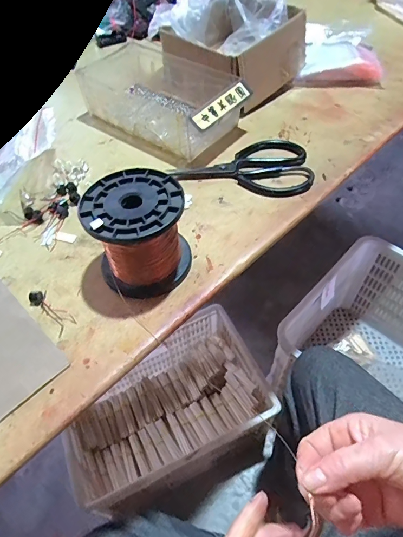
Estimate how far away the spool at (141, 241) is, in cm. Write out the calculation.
Edge pixels: (134, 168), (134, 298)
Real size ≈ 13.2 cm
Size in pixels = 298 - 168 = 130 px
Focal length ≈ 370 px
Depth = focal length · real size / size in pixels = 370 · 13.2 / 130 = 37.6 cm
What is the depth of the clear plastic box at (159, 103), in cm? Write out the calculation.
Edge pixels: (87, 63), (229, 133)
Real size ≈ 23.4 cm
Size in pixels = √((229 - 87)² + (133 - 63)²) = 158 px
Depth = focal length · real size / size in pixels = 370 · 23.4 / 158 = 54.8 cm
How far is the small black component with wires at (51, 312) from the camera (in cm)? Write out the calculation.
Edge pixels: (30, 291), (63, 329)
Real size ≈ 5.0 cm
Size in pixels = √((63 - 30)² + (329 - 291)²) = 50 px
Depth = focal length · real size / size in pixels = 370 · 5.0 / 50 = 37.0 cm
